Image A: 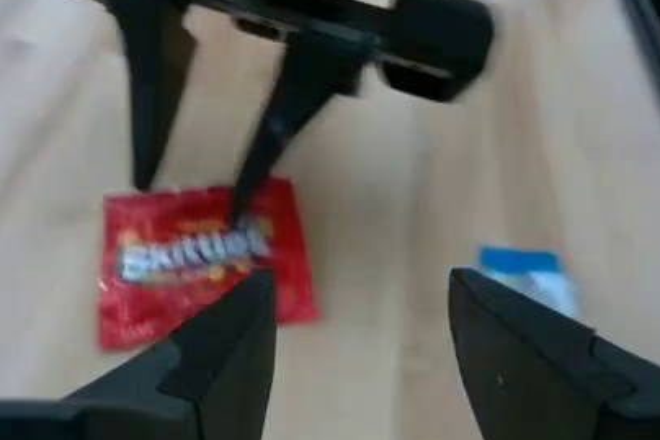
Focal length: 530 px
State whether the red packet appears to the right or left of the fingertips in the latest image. left
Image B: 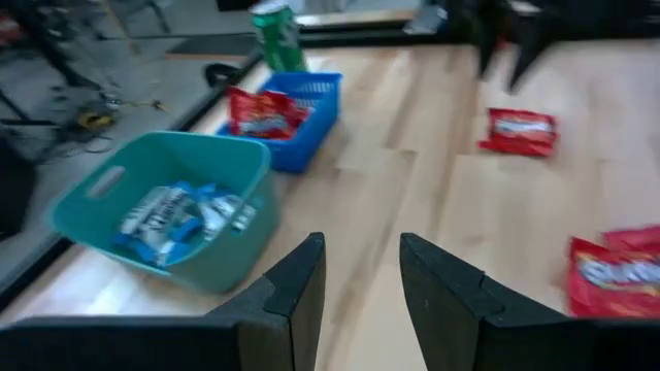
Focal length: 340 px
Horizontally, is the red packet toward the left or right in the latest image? right
